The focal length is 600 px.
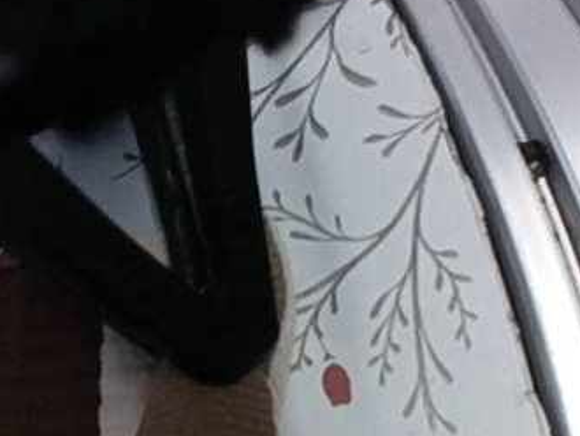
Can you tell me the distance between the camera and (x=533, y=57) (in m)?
0.14

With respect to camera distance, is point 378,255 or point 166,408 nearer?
point 166,408

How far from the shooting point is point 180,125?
100mm

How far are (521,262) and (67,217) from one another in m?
0.09

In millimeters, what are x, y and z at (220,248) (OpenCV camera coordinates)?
(-11, 5, 98)

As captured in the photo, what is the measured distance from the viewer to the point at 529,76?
13.4cm

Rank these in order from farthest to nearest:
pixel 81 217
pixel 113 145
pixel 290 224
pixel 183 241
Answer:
pixel 113 145 > pixel 290 224 > pixel 183 241 > pixel 81 217

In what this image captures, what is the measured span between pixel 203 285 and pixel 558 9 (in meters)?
0.12

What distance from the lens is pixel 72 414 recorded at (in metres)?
0.12

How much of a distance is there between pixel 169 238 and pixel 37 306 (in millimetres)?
45

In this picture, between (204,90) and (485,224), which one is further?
(485,224)

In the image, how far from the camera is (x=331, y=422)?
110mm

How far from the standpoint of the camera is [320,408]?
0.366ft

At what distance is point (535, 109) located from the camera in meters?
0.13

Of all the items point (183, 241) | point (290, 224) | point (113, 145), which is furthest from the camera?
point (113, 145)

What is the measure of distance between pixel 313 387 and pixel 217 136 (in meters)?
0.05

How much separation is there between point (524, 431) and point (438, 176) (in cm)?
5.6

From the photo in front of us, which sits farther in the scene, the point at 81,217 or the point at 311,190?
the point at 311,190

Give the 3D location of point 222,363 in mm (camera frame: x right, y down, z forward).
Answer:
(-11, 24, 97)

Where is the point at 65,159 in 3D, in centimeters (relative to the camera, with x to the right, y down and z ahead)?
(-6.0, -1.6, 15.3)

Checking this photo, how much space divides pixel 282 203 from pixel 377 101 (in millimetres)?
34

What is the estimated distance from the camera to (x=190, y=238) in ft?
0.34

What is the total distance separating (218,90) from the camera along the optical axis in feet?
0.32
